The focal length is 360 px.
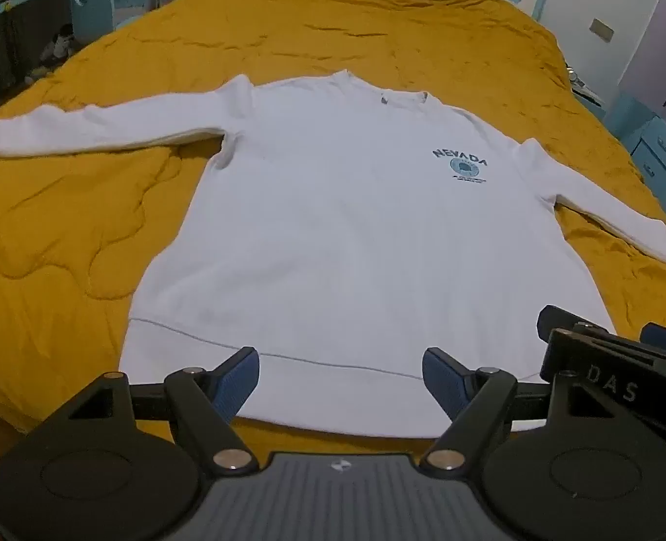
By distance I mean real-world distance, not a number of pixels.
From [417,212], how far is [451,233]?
0.05 m

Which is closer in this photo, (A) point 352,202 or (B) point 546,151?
(A) point 352,202

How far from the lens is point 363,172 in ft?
1.50

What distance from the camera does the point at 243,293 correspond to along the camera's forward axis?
0.29 metres

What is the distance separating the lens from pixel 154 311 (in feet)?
0.79

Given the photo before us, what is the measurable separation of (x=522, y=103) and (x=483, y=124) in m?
0.31

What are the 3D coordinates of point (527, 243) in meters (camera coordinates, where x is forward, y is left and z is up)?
(0.427, -0.255, 0.034)

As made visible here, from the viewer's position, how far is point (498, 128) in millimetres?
650

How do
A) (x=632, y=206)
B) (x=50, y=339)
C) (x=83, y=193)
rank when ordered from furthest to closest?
(x=632, y=206), (x=83, y=193), (x=50, y=339)

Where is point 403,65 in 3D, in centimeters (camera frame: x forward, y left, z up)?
(79.6, -17.6, 51.4)

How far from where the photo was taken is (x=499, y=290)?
361 millimetres

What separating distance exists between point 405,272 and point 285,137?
0.27m

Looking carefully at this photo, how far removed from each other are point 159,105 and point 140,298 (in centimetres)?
36.2

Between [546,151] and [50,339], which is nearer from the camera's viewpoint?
[50,339]

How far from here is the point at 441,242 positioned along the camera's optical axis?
39.5cm

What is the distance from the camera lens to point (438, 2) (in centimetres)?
126.1

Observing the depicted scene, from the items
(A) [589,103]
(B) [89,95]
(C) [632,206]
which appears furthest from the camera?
(A) [589,103]

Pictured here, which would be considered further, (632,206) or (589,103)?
(589,103)

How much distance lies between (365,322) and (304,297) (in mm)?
55

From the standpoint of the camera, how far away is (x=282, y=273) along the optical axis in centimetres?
31.5

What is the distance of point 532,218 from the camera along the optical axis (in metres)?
0.47

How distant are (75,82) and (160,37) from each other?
29.0 cm

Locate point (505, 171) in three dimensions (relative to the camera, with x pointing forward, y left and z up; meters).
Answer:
(0.547, -0.290, 0.166)
